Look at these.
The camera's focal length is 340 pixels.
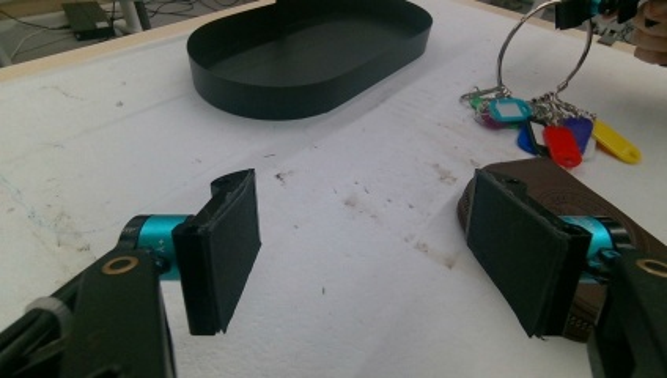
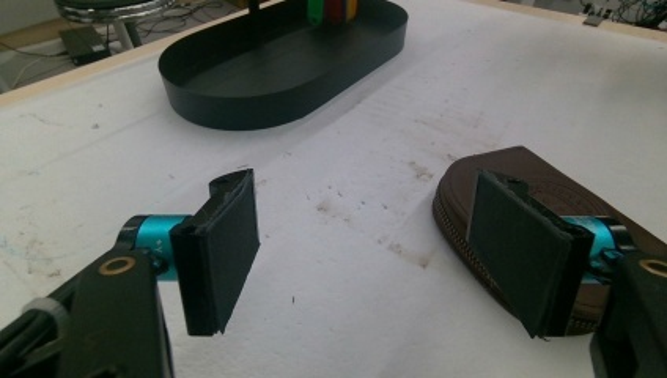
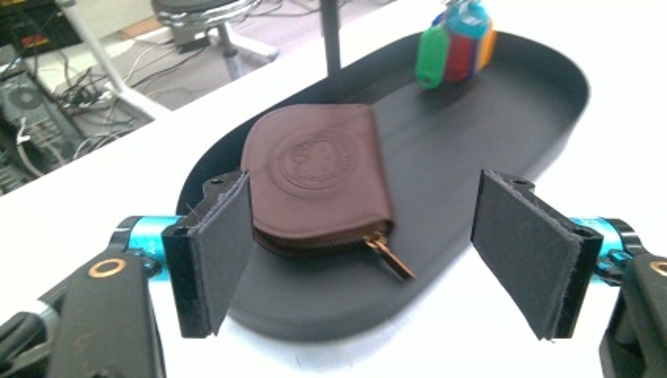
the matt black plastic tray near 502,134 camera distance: 9.6 inches
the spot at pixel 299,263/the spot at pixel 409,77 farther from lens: the spot at pixel 409,77
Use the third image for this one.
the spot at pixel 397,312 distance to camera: 6.6 inches
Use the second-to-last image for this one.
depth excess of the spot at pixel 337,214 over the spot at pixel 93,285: 6.0 inches
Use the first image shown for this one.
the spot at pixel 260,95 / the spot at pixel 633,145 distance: 12.3 inches
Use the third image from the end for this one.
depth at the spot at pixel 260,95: 10.2 inches
